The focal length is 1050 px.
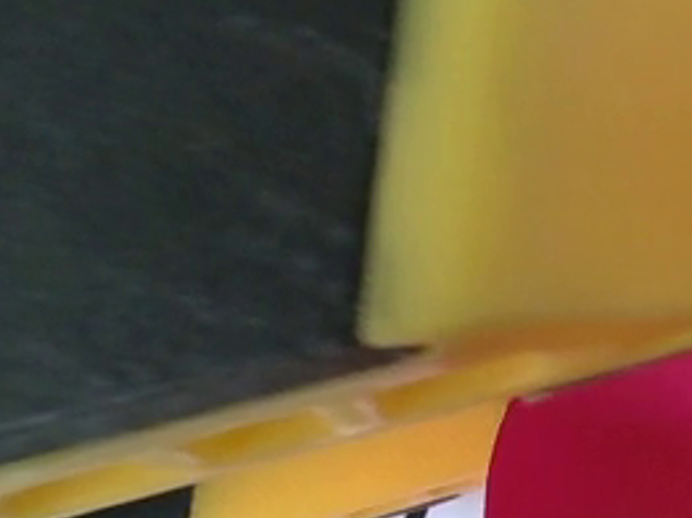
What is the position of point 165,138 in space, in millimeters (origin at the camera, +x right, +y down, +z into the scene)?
(-8, -5, 48)

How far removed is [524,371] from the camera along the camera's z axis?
0.06 metres

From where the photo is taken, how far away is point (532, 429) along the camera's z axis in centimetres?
13.9

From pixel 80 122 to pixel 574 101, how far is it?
0.02 meters

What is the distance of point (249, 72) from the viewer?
49 mm

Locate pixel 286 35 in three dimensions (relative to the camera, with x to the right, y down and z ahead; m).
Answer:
(-0.002, -0.010, 0.049)

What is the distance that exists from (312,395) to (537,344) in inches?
0.47

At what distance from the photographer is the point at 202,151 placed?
0.05 metres

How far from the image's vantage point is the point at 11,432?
45mm

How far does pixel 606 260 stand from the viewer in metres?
0.05

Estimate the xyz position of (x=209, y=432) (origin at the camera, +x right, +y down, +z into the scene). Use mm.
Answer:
(-7, 9, 53)

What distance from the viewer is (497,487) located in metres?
0.14

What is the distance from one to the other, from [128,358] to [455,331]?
1.4 centimetres

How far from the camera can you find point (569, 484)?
13.4 cm

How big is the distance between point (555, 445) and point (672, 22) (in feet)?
0.29

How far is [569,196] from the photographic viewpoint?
0.165ft
